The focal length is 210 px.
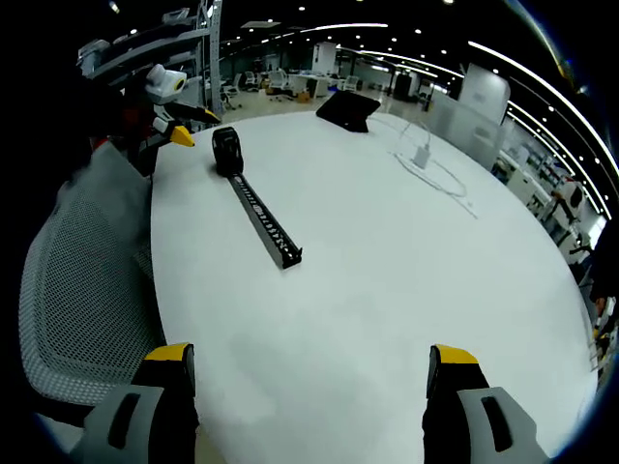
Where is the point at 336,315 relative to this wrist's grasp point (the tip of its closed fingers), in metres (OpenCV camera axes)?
(0.021, 0.009, 0.074)

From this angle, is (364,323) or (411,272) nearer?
(364,323)

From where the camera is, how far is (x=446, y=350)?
0.09 meters

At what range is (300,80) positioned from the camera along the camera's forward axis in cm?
297.7

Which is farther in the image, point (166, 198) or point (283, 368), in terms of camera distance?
point (166, 198)

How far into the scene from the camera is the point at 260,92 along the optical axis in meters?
3.59

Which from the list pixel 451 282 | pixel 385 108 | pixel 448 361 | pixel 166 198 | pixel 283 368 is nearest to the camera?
pixel 448 361

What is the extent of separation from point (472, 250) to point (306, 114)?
641 millimetres

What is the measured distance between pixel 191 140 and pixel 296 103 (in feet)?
11.86

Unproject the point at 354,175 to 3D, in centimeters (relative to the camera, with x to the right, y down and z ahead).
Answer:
(8.1, -13.2, 36.3)

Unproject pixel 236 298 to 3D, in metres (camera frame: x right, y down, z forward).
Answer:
(-0.079, 0.055, 0.201)

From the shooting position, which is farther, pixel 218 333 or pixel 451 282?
pixel 451 282

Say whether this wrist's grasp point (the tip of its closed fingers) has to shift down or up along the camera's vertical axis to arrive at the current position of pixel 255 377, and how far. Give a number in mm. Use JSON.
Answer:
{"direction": "down", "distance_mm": 57}

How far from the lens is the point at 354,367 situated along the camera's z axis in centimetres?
16.6

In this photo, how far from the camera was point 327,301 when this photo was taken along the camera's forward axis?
0.21 m

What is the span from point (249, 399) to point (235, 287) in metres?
0.12

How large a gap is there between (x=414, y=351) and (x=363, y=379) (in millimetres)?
64

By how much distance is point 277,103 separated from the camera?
2956mm

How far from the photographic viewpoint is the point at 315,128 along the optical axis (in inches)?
20.31

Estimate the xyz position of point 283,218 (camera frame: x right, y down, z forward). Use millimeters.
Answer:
(-38, -37, 278)

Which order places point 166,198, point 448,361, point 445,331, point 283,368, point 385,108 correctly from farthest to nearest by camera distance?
point 385,108
point 166,198
point 445,331
point 283,368
point 448,361

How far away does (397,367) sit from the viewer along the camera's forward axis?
6.52 inches

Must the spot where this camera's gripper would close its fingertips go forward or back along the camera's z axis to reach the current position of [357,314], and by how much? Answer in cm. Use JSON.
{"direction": "forward", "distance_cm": 7.6}

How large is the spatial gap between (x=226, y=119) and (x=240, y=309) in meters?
3.15

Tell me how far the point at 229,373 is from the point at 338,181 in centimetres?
32.6

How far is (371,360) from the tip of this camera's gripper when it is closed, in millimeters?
87

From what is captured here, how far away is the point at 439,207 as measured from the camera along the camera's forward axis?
0.33 metres
